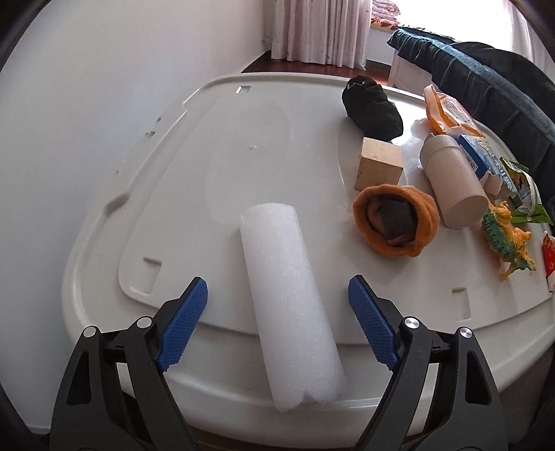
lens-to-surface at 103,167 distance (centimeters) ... 36.1
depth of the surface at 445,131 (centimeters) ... 19.0
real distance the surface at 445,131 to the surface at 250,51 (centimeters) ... 146.3
